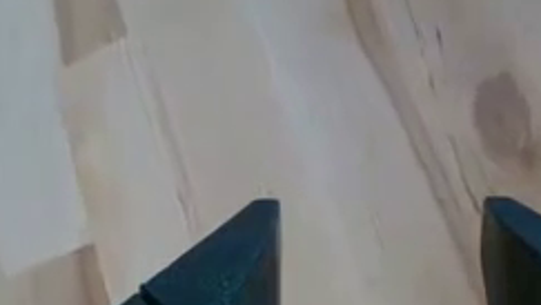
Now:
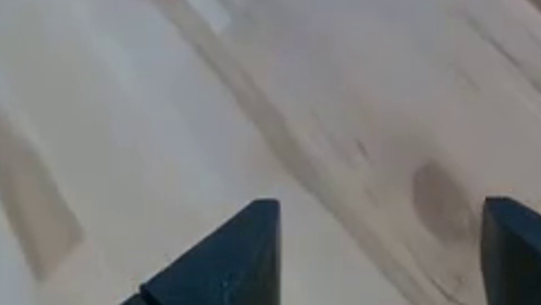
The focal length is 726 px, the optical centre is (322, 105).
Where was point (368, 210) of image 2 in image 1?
[425, 100]
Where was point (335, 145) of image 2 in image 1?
[412, 26]
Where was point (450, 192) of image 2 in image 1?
[516, 108]
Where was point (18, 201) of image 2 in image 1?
out of view
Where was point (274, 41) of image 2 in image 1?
out of view
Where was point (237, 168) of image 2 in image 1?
[303, 16]
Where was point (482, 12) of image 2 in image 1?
out of view
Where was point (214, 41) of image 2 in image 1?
out of view
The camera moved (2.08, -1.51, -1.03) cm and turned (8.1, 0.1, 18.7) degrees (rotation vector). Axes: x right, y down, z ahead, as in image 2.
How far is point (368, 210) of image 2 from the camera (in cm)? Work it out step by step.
In image 1: (425, 100)
Lens distortion: small
Corrected for the turn = (425, 100) rotated by (-8.1, -0.1, -18.7) degrees = (434, 168)
Shift in x = 434 - 368 = 66 px
Pixels from centre = 434 - 322 = 112 px
Depth = (focal length * move right - pixels from centre * move ahead) / shift = (726 * 2.08 - 112 * (-1.03)) / 66 = (1510.08 - (-115.36)) / 66 = 1625.44 / 66 = 24.6 cm
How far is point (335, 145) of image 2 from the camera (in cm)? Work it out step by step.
In image 1: (412, 26)
Lens distortion: small
Corrected for the turn = (412, 26) rotated by (-8.1, -0.1, -18.7) degrees = (397, 103)
Shift in x = 397 - 335 = 62 px
Pixels from centre = 397 - 322 = 75 px
Depth = (focal length * move right - pixels from centre * move ahead) / shift = (726 * 2.08 - 75 * (-1.03)) / 62 = (1510.08 - (-77.25)) / 62 = 1587.33 / 62 = 25.6 cm
